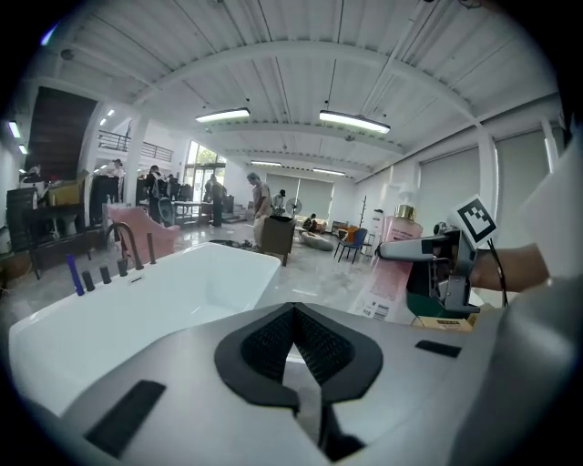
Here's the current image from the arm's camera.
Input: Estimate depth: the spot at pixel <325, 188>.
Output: about 513.7 centimeters
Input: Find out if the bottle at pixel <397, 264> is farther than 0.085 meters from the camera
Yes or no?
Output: yes
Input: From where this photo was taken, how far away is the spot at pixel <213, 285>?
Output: about 109.9 centimeters
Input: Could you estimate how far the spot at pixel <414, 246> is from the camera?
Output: about 14.5 centimeters
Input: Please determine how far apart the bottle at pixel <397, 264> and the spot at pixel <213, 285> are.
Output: about 133.4 centimeters
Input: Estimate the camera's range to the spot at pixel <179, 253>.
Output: about 86.9 centimeters
